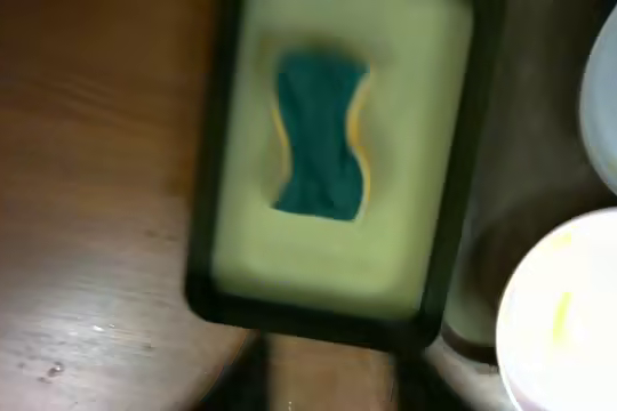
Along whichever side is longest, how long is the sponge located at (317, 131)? 4.4 inches
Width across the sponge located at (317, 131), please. 2.3 inches
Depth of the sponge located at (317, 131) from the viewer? 10.1 inches
